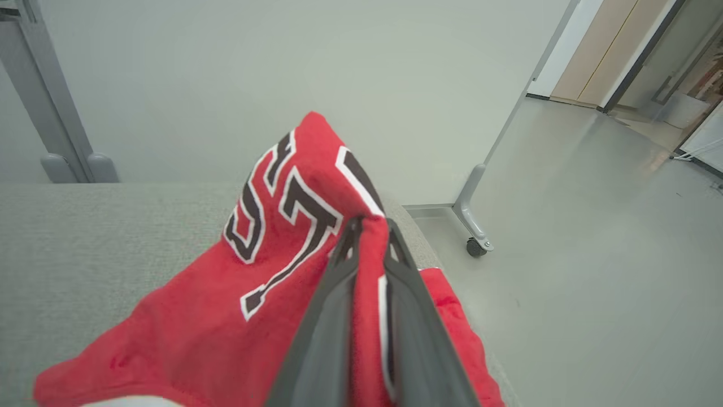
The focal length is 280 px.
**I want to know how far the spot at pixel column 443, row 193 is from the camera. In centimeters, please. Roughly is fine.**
About 91 centimetres from the camera.

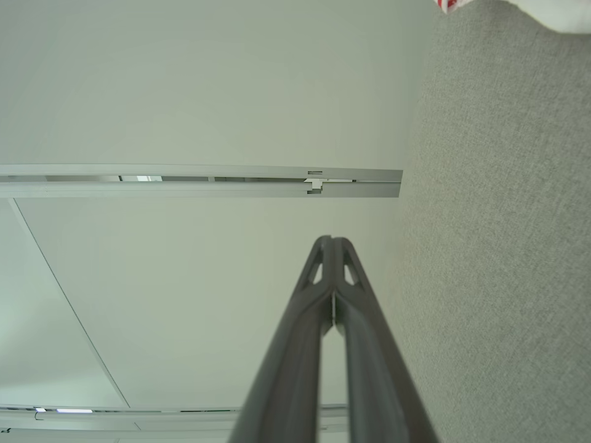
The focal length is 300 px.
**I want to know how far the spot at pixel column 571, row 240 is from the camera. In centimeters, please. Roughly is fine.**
About 14 centimetres from the camera.

